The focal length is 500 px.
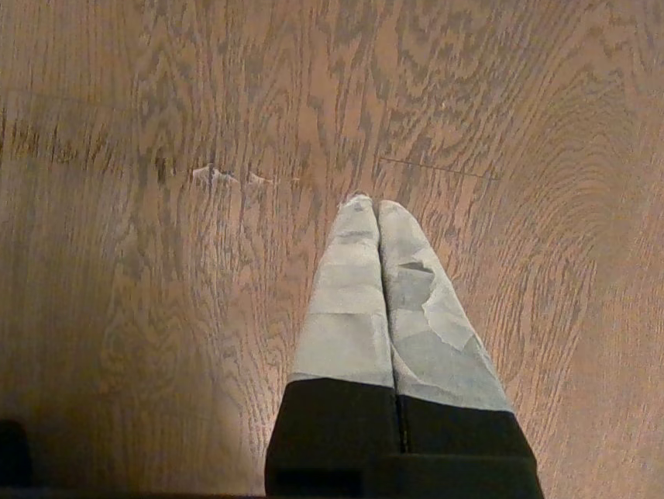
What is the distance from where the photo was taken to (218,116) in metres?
0.536

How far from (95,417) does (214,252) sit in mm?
248

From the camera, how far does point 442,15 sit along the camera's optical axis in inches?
20.81

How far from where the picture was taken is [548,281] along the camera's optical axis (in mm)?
590

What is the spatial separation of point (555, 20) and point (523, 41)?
42 millimetres

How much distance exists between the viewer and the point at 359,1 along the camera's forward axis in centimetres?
52.2

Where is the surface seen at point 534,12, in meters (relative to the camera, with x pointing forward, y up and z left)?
(0.533, 0.257, -0.219)

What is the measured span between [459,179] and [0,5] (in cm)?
52.4

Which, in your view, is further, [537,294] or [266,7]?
[537,294]

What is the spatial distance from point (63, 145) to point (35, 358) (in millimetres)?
249

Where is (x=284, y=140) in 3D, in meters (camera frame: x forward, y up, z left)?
(0.544, 0.120, 0.052)

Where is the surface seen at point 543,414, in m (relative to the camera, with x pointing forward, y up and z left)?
(0.622, -0.206, -0.263)

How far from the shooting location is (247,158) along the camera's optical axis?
546 mm

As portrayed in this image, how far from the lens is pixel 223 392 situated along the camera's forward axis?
1.946ft

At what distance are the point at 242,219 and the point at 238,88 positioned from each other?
0.142m

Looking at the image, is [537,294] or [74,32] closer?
[74,32]

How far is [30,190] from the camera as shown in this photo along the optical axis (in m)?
0.540

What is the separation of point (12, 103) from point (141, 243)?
0.201m

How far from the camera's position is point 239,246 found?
0.563 meters

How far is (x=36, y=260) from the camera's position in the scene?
0.554 meters
